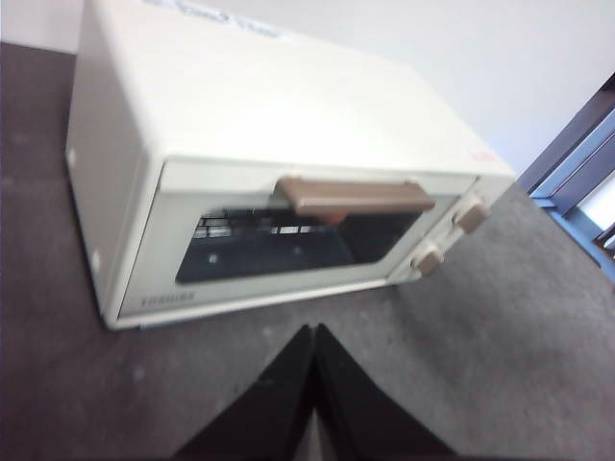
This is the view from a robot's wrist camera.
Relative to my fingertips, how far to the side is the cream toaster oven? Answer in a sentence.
With respect to the gripper tips, the lateral displacement of the cream toaster oven is 3.5 cm left.
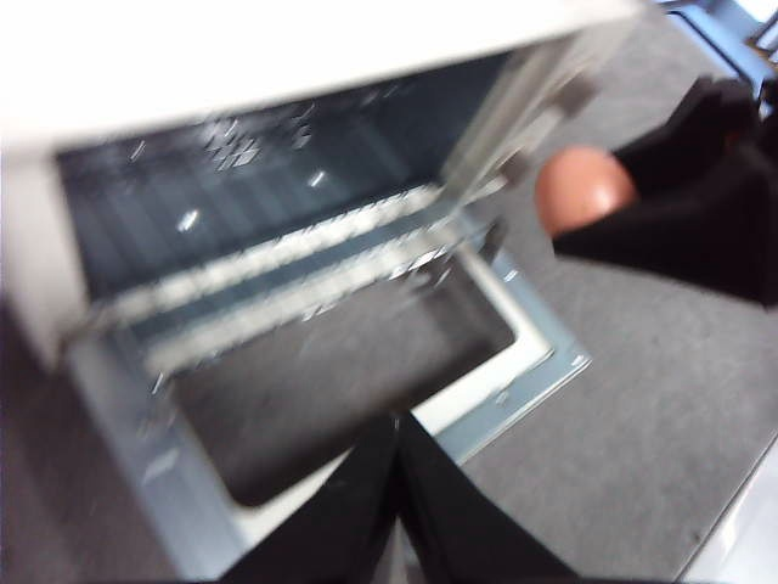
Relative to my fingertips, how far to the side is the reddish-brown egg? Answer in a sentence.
With respect to the gripper tips, the lateral displacement of the reddish-brown egg is 7.5 cm right.
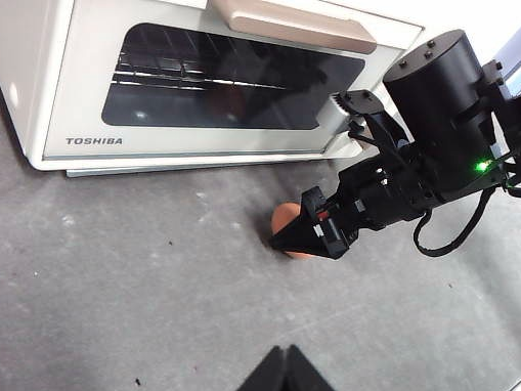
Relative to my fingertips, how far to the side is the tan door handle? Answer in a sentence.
With respect to the gripper tips, the lateral displacement of the tan door handle is 1.6 cm left.
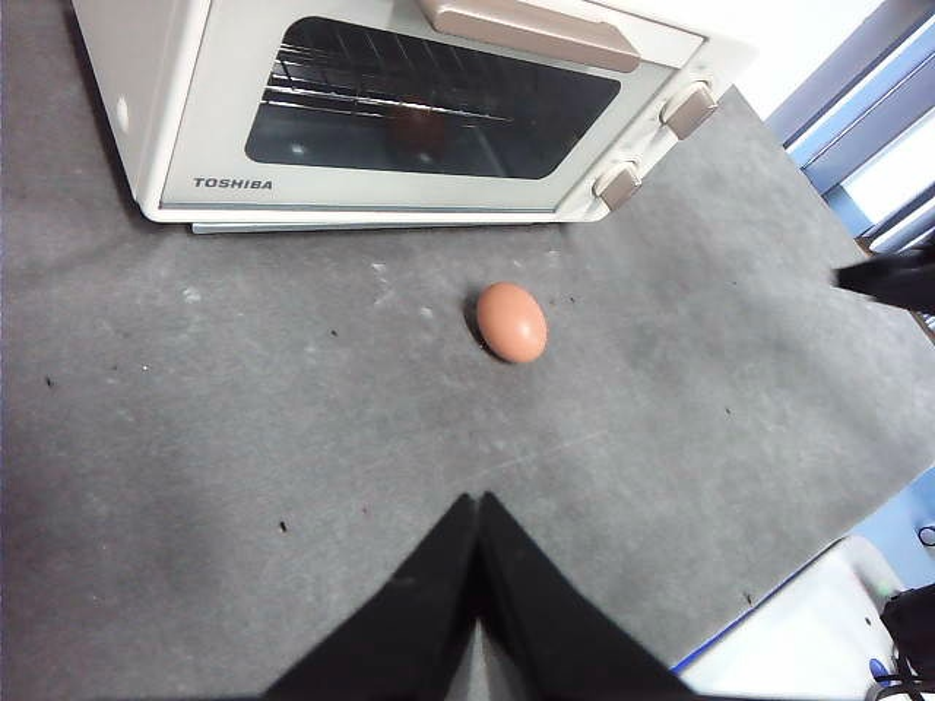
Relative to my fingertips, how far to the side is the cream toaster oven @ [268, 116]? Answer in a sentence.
With respect to the gripper tips, the lateral displacement of the cream toaster oven is 10.1 cm left.
